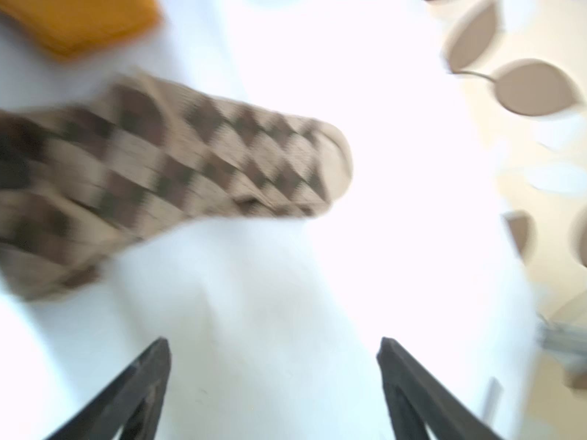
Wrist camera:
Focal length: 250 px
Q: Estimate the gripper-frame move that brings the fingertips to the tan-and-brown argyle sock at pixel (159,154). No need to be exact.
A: 68mm left, then 49mm up, then 90mm forward
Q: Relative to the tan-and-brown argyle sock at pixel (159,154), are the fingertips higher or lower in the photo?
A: lower
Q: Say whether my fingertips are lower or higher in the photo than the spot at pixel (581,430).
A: higher
